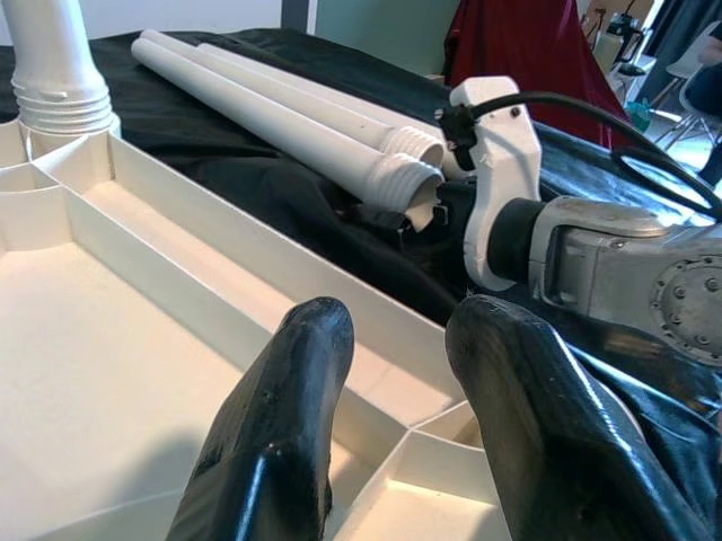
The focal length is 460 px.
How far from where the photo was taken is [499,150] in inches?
9.92

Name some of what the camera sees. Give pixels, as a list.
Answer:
- red cloth [508,46]

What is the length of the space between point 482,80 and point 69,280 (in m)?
0.256

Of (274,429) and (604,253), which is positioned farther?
(604,253)

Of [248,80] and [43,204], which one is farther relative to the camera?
[248,80]

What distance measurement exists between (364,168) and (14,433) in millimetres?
244

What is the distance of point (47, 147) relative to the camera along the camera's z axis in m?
0.294

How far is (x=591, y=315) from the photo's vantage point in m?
0.236

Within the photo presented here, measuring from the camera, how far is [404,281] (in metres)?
0.283

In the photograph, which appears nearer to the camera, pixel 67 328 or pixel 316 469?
pixel 316 469

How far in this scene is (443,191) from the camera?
0.974 feet

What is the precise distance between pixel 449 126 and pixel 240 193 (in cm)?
18.0

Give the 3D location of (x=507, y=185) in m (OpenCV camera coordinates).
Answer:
(0.079, -0.049, 0.260)

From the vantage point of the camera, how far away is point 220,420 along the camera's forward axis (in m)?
0.067

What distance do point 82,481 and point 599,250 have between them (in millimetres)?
243

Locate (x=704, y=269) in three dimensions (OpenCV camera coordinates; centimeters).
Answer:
(14.3, -0.1, 19.4)

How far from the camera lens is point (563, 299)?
244 mm

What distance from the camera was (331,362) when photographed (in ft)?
0.258
